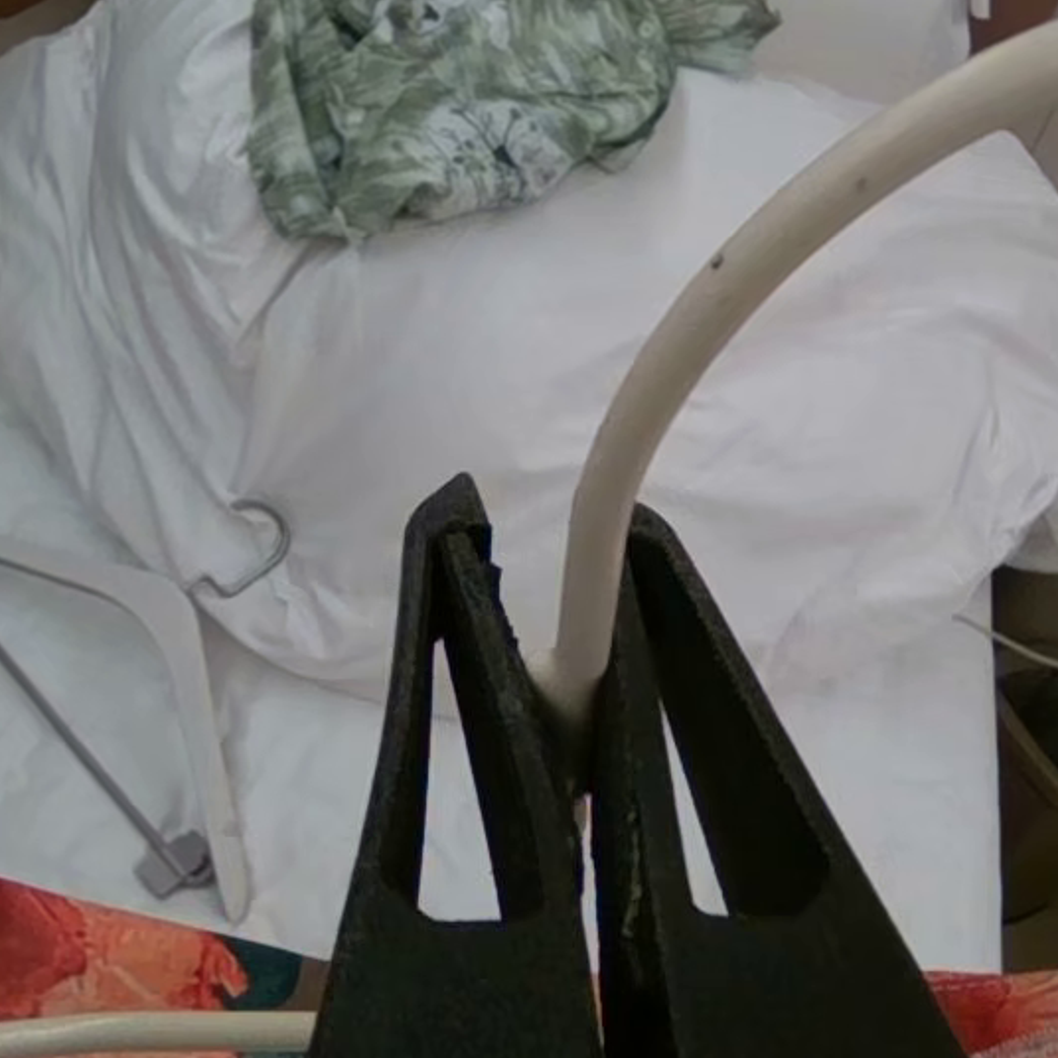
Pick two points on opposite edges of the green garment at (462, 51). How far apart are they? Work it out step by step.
Physical size ≈ 38.8 cm
Edge pixels: (256, 45), (749, 61)
Size in pixels = √((749 − 256)² + (61 − 45)²) = 493 px
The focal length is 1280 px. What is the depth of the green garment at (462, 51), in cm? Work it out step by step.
Depth = focal length × physical size / size in pixels = 1280 × 38.8 / 493 = 100.7 cm
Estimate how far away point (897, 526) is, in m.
1.003
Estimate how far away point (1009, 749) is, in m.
1.496
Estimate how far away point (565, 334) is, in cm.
92.8
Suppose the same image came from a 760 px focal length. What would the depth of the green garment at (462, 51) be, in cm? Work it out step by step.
Depth = focal length × physical size / size in pixels = 760 × 38.8 / 493 = 59.8 cm
